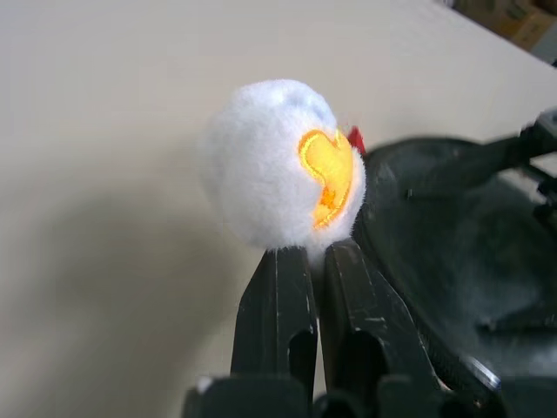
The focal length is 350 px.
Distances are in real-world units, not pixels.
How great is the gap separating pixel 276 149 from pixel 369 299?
0.039 metres

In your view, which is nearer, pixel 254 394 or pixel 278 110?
pixel 254 394

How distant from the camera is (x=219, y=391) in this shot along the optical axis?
0.050m

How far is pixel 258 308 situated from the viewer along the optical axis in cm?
6.6

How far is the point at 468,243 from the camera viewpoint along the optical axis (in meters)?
0.175

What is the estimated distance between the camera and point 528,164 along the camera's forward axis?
0.579 feet

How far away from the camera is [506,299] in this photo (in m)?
0.156

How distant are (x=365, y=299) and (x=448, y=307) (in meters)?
0.095

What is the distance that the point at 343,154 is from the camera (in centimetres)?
9.0

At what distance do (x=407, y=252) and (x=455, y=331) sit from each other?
0.037 meters

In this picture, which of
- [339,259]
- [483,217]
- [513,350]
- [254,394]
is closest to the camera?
[254,394]

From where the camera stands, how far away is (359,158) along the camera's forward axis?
0.320ft

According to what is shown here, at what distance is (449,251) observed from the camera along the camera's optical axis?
0.166 metres

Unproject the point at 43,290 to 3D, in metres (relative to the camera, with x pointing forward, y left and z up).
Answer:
(0.120, 0.082, -0.028)

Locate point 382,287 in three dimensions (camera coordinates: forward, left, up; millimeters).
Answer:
(70, -22, -16)

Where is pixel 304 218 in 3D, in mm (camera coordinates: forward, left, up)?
(81, -7, -2)

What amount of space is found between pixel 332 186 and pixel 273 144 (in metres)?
0.019

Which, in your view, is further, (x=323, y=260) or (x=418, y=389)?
(x=323, y=260)

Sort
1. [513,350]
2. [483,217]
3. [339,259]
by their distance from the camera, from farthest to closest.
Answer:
1. [483,217]
2. [513,350]
3. [339,259]

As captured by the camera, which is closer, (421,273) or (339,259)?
(339,259)

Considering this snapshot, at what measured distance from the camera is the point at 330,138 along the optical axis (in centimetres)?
8.8

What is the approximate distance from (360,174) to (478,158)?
114 millimetres

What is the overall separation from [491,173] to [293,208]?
14.7 cm
